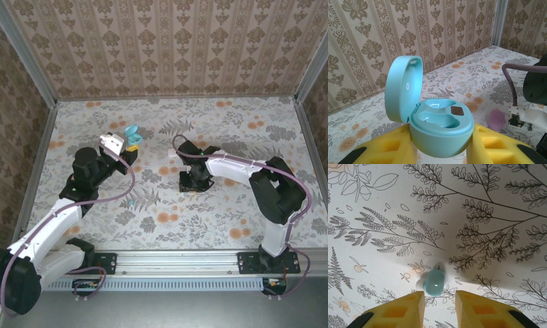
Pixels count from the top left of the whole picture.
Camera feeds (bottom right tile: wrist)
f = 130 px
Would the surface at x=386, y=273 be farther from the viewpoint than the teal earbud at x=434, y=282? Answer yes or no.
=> Yes.
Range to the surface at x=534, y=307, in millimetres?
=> Approx. 98 mm.
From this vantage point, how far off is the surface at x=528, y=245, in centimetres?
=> Approx. 8.2 cm.
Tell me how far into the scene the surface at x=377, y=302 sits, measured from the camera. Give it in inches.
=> Approx. 5.6 in.
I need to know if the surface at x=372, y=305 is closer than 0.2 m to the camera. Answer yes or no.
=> Yes.
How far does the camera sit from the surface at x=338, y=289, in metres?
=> Approx. 0.149 m.
